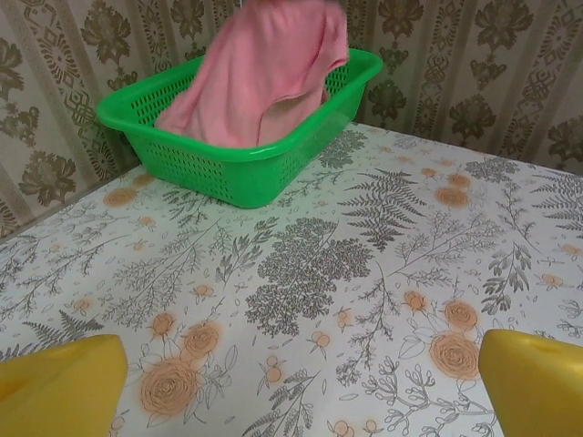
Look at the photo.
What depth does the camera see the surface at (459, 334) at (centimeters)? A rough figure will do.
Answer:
approximately 29 cm
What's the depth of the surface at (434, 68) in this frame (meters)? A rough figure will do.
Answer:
approximately 0.54 m
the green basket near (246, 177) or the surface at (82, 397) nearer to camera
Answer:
the surface at (82, 397)
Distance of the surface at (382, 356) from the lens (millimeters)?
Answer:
approximately 276 mm
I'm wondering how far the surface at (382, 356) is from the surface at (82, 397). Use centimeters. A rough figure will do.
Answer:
approximately 24 cm
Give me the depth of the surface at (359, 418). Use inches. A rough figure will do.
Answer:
approximately 9 in
